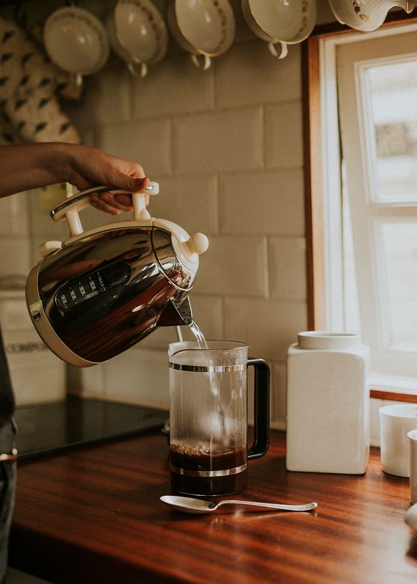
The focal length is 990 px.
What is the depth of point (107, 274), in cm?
117.6
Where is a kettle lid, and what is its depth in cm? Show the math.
Position in the image: (184, 243)
Opposite edges: (161, 219), (198, 266)
Size in the image = √((198 - 161)² + (266 - 219)²) = 60 px
Physical size ≈ 7.2 cm
Depth = focal length · physical size / size in the image = 990 · 7.2 / 60 = 118.8 cm
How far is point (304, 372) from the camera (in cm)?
126.5
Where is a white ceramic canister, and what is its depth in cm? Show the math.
Position in the image: (327, 403)
Opposite edges: (327, 332), (328, 471)
Size in the image = √((328 - 327)² + (471 - 332)²) = 139 px
Physical size ≈ 17.7 cm
Depth = focal length · physical size / size in the image = 990 · 17.7 / 139 = 126.1 cm
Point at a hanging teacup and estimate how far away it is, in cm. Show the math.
Position in the image: (76, 41)
Opposite edges: (56, 10), (95, 72)
Size in the image = √((95 - 56)² + (72 - 10)²) = 73 px
Physical size ≈ 11.3 cm
Depth = focal length · physical size / size in the image = 990 · 11.3 / 73 = 153.2 cm
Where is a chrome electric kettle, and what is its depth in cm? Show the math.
Position in the image: (111, 280)
Opposite edges: (36, 329), (199, 233)
Size in the image = √((199 - 36)² + (329 - 233)²) = 189 px
Physical size ≈ 22.8 cm
Depth = focal length · physical size / size in the image = 990 · 22.8 / 189 = 119.4 cm
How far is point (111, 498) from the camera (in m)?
1.189
